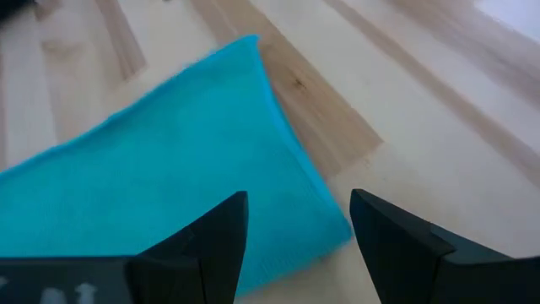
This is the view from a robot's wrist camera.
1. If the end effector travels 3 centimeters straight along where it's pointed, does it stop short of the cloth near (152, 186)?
yes
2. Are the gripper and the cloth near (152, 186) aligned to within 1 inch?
no
